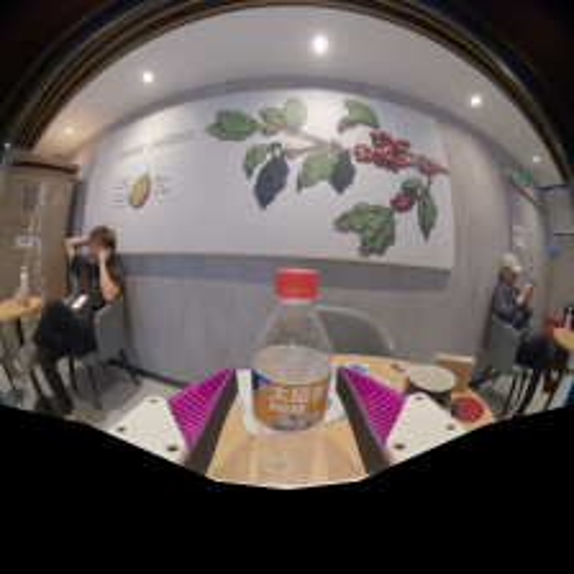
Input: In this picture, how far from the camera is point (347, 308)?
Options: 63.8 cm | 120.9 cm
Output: 120.9 cm
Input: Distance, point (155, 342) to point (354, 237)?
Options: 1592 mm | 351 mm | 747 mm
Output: 1592 mm
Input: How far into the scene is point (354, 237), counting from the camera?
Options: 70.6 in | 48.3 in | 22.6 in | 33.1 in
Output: 48.3 in
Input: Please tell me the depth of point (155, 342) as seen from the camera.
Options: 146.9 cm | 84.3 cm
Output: 146.9 cm
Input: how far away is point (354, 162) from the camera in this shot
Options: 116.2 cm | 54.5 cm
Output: 116.2 cm
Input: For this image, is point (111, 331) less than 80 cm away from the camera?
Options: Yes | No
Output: No
